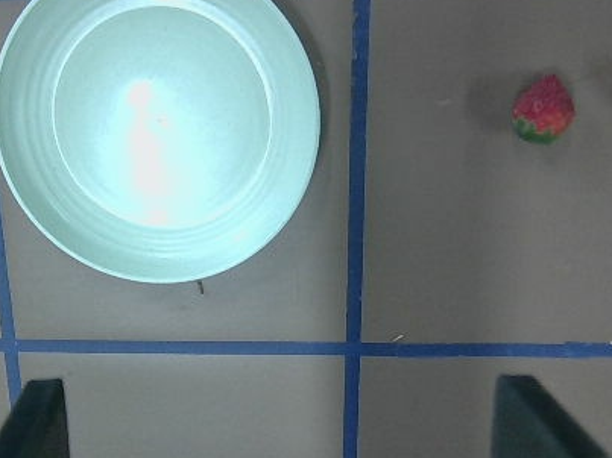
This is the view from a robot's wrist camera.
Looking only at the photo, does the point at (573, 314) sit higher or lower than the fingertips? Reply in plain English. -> The point at (573, 314) is higher in the photo.
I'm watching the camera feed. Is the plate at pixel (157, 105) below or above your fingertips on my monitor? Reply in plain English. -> The plate at pixel (157, 105) appears above the fingertips in the 2D image.
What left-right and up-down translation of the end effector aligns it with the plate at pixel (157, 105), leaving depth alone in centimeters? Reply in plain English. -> Along its own axes, the gripper should go toward the plate at pixel (157, 105) by 6.1 centimetres left and 4.9 centimetres up.
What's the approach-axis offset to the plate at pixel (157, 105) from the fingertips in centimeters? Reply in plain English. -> Along the gripper's pointing direction, the plate at pixel (157, 105) lies ahead of the fingertips by 29.1 centimetres.
